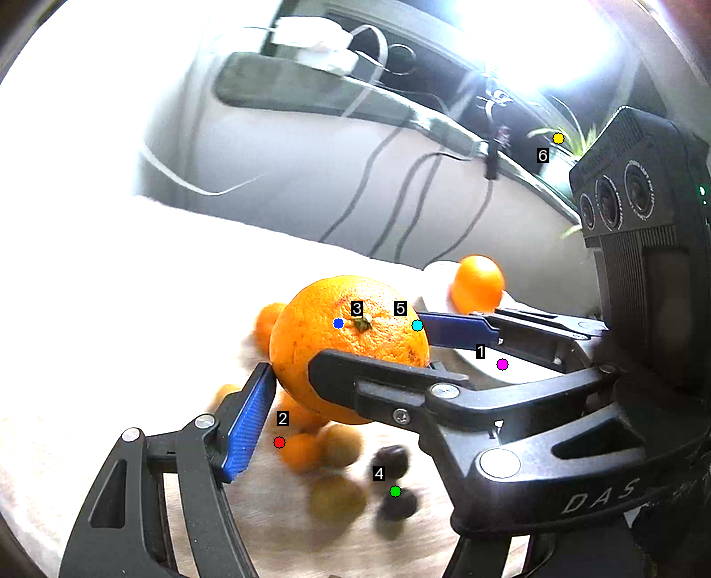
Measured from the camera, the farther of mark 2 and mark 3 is mark 2.
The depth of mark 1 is 10.4 in.
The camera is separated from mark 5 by 4.4 in.
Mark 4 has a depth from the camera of 5.3 in.
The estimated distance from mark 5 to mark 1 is 8.5 in.
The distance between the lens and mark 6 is 17.4 in.
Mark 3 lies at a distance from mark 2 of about 4.1 in.
